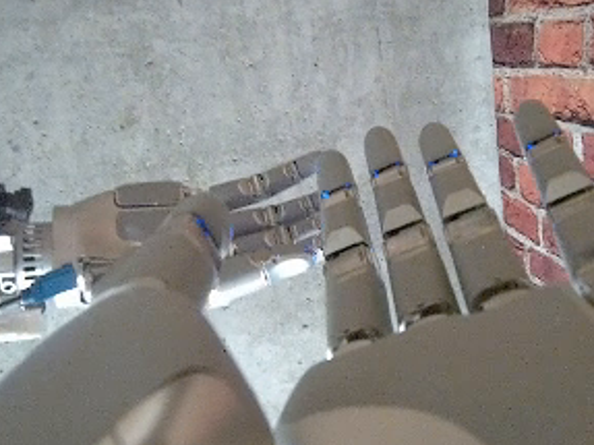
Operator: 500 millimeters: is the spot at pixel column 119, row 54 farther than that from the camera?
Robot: Yes.
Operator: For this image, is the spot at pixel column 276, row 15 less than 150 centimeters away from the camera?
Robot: Yes.
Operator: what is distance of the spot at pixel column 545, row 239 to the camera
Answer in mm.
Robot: About 711 millimeters.
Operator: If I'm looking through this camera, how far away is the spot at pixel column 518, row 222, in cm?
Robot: About 77.2 centimeters.
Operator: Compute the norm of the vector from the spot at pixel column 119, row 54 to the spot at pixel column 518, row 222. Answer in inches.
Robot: About 27.3 inches.
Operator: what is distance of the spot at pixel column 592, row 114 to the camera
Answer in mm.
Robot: About 556 millimeters.
